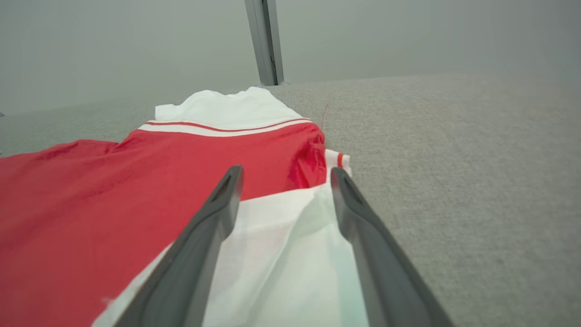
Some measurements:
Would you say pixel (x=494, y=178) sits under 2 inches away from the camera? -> No
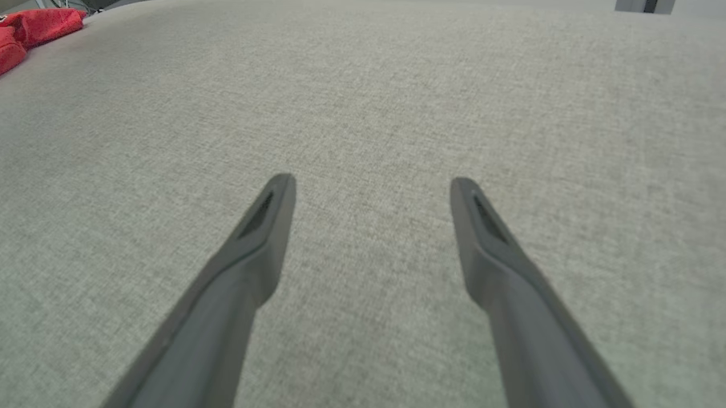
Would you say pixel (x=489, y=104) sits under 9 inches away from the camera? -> Yes
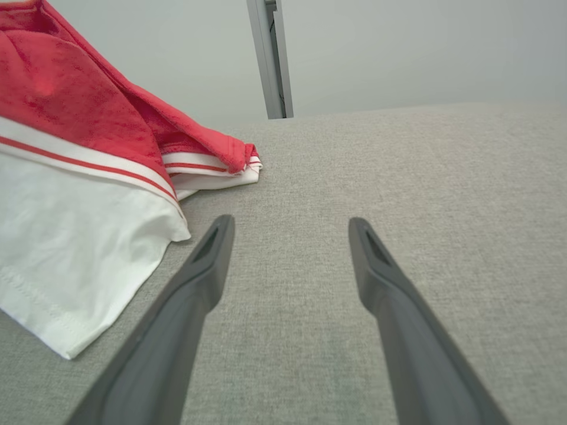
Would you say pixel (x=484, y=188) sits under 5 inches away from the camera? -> No
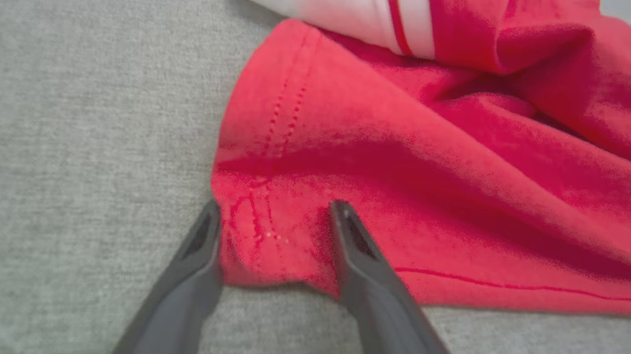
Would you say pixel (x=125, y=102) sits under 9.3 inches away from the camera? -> Yes
